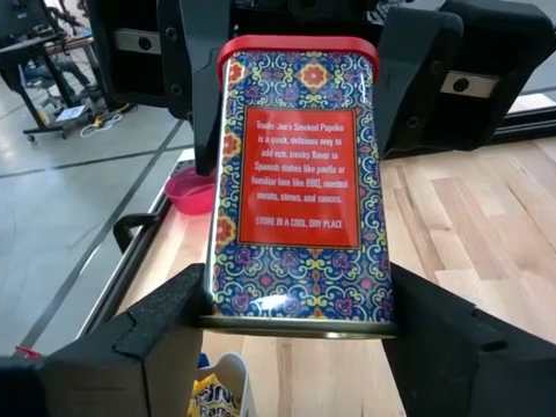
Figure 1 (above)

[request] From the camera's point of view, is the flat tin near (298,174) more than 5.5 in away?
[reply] No
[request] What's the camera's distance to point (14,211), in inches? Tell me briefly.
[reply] The camera is 106.9 in from point (14,211).
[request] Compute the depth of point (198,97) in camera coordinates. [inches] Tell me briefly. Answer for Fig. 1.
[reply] The camera is 4.9 in from point (198,97).
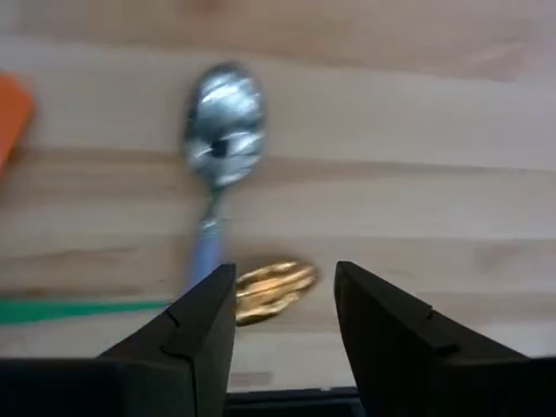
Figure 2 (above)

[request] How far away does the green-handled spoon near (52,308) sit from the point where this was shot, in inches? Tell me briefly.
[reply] It's roughly 8.0 in from the lens.
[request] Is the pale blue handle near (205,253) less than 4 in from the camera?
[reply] No
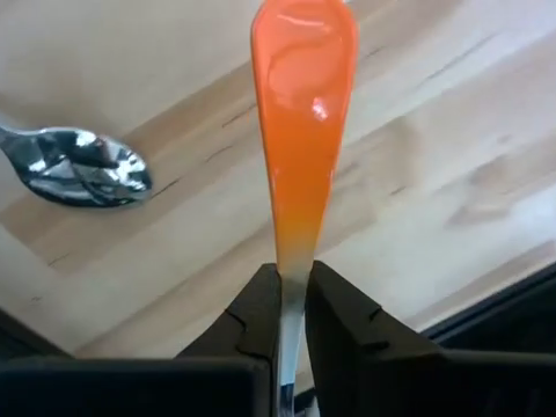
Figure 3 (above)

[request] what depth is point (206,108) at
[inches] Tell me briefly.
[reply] It's roughly 4.7 in from the lens.
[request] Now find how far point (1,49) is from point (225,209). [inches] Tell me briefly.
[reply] approx 3.3 in
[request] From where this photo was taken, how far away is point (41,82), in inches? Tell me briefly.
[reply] Maybe 4.0 in.
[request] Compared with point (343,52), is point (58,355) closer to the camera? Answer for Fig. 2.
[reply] No
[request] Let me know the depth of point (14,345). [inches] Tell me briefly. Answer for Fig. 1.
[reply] 63.3 in.
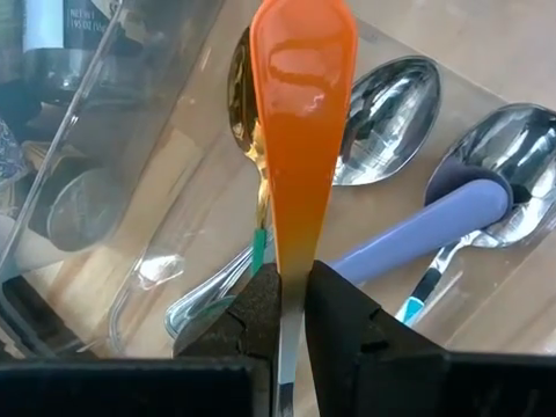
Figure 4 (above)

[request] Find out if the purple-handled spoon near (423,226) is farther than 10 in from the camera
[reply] No
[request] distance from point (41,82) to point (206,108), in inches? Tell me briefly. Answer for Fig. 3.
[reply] Just about 1.9 in.
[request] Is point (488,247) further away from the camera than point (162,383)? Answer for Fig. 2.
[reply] Yes
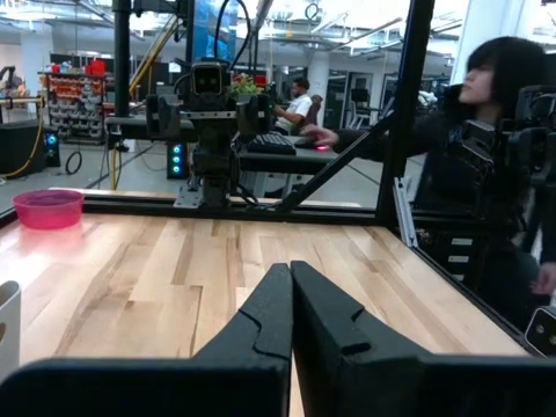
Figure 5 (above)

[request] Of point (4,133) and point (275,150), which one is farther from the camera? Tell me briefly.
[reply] Point (4,133), it's more distant.
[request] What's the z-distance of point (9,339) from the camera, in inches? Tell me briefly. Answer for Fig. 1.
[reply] I'd say 64.8 in.
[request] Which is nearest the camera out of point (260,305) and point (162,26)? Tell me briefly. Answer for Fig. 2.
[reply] I'd say point (162,26).
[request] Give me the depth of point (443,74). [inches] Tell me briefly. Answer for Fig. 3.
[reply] That's 5.4 in.
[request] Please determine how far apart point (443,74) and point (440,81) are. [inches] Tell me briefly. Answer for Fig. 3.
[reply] It's about 0.1 in.
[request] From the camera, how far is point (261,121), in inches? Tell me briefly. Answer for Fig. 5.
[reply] Around 22.8 in.
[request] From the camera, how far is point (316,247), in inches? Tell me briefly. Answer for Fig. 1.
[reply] Close to 3.6 in.
